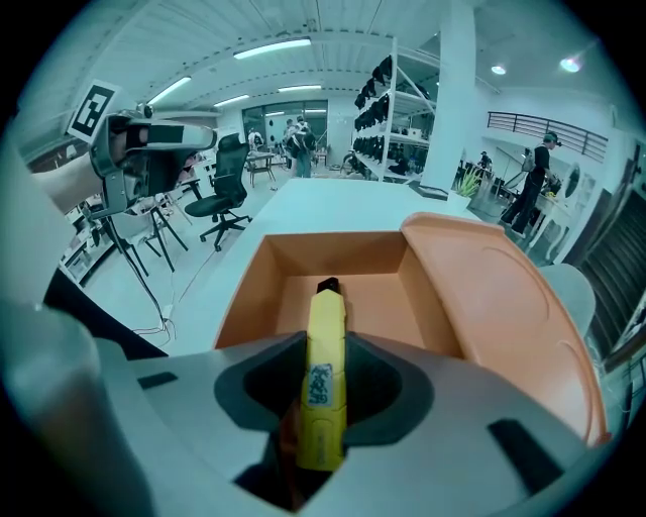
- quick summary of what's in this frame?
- A wide-angle gripper view shows a yellow tool held over an open box on a white table, with a workshop-like room, shelves, an office chair and people in the background.
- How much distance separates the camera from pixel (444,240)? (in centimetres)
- approx. 10.9 centimeters
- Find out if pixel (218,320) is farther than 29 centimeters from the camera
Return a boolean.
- false
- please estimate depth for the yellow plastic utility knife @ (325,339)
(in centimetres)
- approx. 9.8 centimeters
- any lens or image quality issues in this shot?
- Yes, there's strong fisheye distortion with dark corners, and the image looks a bit soft with a teal tint.
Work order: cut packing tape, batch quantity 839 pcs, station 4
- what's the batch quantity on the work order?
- 839 pcs
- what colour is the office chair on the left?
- The office chair is black.
